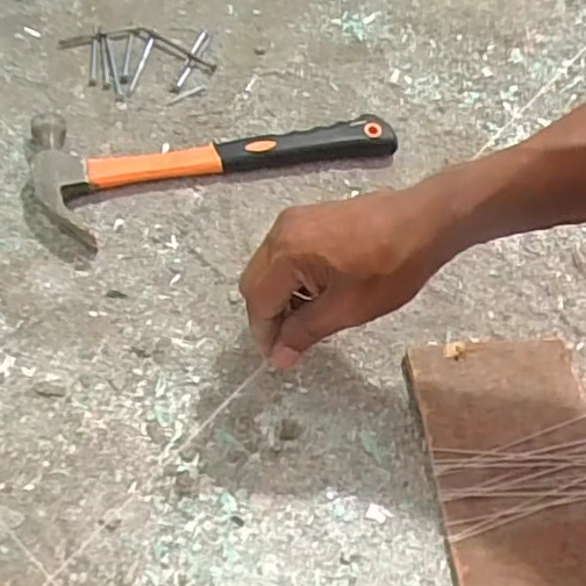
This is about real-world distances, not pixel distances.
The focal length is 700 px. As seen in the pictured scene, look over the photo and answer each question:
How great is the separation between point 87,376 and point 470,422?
26.8cm

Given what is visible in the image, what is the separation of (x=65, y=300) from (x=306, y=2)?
373mm

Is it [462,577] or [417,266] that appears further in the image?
[462,577]

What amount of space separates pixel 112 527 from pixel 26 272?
7.79 inches

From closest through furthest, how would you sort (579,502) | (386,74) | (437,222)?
(437,222), (579,502), (386,74)

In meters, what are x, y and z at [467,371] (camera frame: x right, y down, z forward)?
(0.125, 0.056, 0.508)

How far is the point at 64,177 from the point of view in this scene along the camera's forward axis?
524 millimetres

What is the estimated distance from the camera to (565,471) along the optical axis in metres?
0.482

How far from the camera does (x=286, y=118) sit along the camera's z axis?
600 mm

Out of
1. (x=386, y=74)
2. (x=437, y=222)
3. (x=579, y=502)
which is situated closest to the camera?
(x=437, y=222)

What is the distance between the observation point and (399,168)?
1.934 feet

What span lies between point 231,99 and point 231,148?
0.236 ft

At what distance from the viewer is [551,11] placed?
2.226 ft

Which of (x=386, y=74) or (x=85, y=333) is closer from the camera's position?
(x=85, y=333)

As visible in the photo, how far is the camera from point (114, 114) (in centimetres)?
58.2

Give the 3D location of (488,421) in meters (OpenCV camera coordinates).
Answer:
(0.134, 0.088, 0.491)

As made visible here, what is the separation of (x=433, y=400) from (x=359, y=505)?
3.47 inches

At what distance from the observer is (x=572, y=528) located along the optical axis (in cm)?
46.6

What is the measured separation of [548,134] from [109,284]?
0.318 m

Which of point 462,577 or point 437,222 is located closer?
point 437,222

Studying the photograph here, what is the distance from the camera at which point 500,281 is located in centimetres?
55.2

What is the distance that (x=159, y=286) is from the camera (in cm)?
52.2

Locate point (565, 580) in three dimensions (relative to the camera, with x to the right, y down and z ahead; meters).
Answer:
(0.171, 0.180, 0.455)
